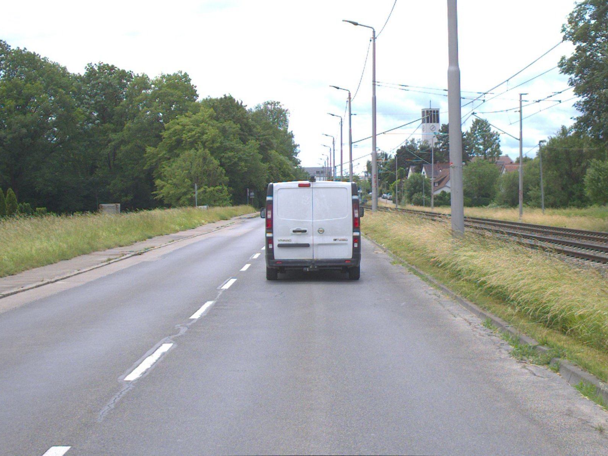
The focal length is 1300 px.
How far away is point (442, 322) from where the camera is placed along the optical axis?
1648 cm

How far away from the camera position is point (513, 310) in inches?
659

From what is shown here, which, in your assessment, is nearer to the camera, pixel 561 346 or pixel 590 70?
pixel 561 346

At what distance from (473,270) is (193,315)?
4.37 metres

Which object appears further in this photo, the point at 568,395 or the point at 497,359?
the point at 497,359

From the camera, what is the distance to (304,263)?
78.8 feet

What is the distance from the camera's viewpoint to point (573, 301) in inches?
504

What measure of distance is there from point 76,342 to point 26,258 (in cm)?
1654

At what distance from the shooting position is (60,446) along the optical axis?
8.18 m

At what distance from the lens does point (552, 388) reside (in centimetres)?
1072

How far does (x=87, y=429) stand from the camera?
28.5ft

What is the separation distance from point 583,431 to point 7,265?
21471 mm

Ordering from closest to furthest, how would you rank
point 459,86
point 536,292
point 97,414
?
point 97,414 → point 536,292 → point 459,86

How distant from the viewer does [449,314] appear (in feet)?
57.4

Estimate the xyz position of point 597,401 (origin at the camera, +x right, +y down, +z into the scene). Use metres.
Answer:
(2.27, 1.33, 10.01)

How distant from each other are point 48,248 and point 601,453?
26.0 m

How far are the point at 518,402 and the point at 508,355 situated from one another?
3096 millimetres

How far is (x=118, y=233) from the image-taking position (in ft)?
151

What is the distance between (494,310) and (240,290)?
6.09 meters

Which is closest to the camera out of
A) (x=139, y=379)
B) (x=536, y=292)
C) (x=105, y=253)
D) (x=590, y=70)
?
(x=139, y=379)

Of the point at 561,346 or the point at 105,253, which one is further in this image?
the point at 105,253

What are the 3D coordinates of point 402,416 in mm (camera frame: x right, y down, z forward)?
(706, 1343, 9345)

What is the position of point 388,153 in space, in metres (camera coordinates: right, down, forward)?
(3.63, -3.18, 56.13)
